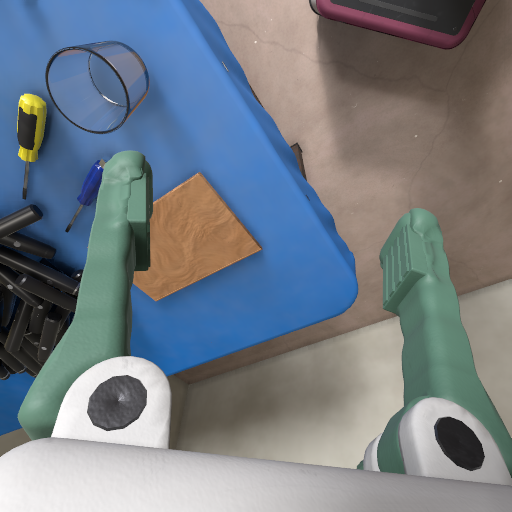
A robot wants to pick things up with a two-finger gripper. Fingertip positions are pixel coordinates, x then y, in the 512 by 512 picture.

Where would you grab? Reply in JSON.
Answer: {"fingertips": [[94, 34], [143, 111]]}

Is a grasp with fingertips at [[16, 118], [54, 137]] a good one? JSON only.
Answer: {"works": true}

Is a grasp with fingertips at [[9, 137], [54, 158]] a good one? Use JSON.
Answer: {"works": true}

